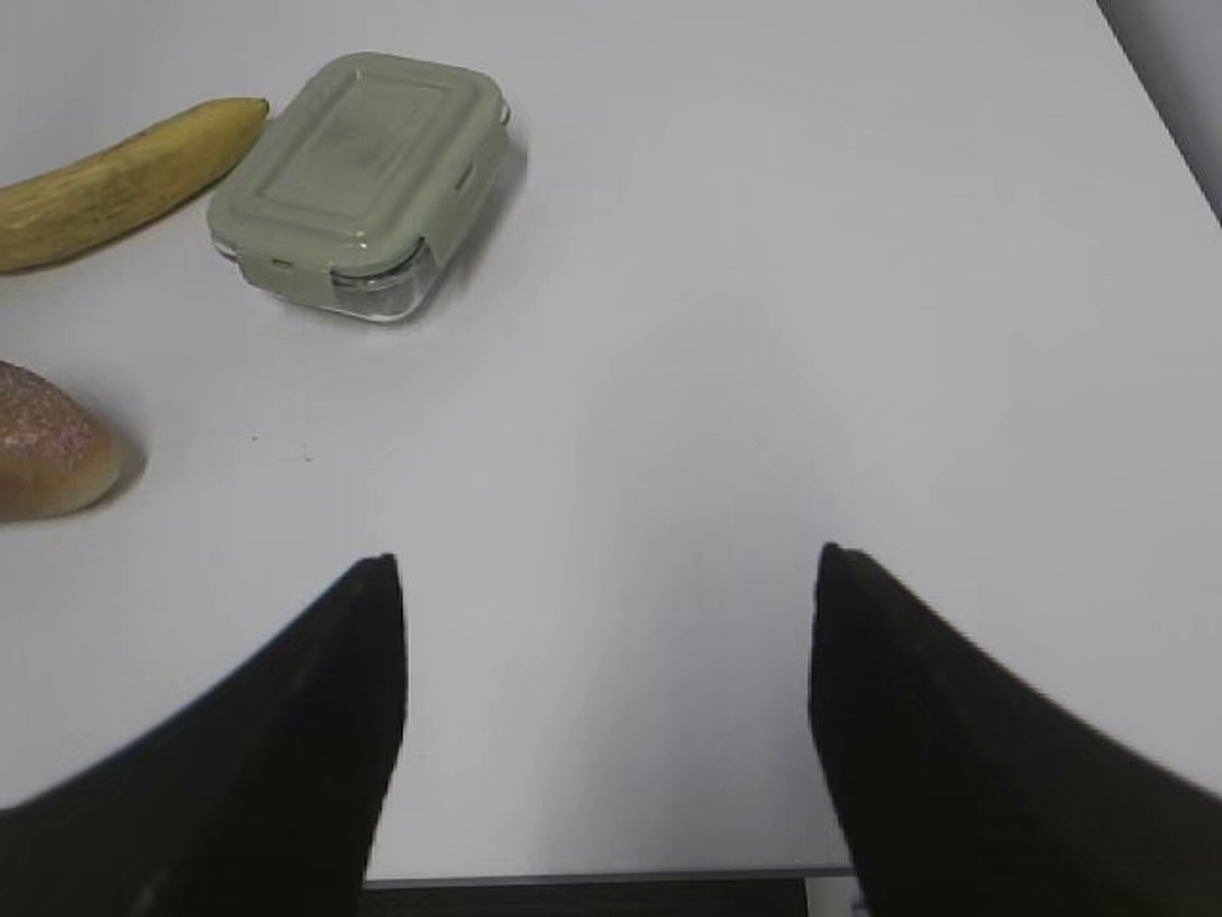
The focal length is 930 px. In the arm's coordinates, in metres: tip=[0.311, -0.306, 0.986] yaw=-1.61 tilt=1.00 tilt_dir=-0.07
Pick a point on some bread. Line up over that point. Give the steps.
Bread: pixel (58, 453)
Where the gripper would land: (569, 873)
Error right in the picture ≈ -0.199 m
Error up in the picture ≈ 0.150 m
Picture right, in the arm's axes = (cos(yaw), sin(yaw)) = (cos(-1.61), sin(-1.61)) = (-0.039, -0.999)
Picture up, in the arm's axes = (-sin(yaw), cos(yaw)) = (0.999, -0.039)
Move = error right × picture right + error up × picture up = -0.199 × (-0.039, -0.999) + 0.150 × (0.999, -0.039) = (0.158, 0.193) m
Goal = tip + move = (0.311, -0.306) + (0.158, 0.193) = (0.469, -0.113) m
Distance to move = √(0.158² + 0.193²) = 0.249 m
Lined up to begin with (within 0.02 m)? 0.249 ≥ 0.02, so no
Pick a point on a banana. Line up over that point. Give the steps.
Banana: pixel (83, 205)
Where the gripper would land: (569, 873)
Error right in the picture ≈ -0.237 m
Error up in the picture ≈ 0.301 m
Picture right, in the arm's axes = (cos(yaw), sin(yaw)) = (cos(-1.61), sin(-1.61)) = (-0.039, -0.999)
Picture up, in the arm's axes = (-sin(yaw), cos(yaw)) = (0.999, -0.039)
Move = error right × picture right + error up × picture up = -0.237 × (-0.039, -0.999) + 0.301 × (0.999, -0.039) = (0.310, 0.225) m
Goal = tip + move = (0.311, -0.306) + (0.310, 0.225) = (0.621, -0.081) m
Distance to move = √(0.310² + 0.225²) = 0.383 m
Lined up to begin with (within 0.02 m)? 0.383 ≥ 0.02, so no
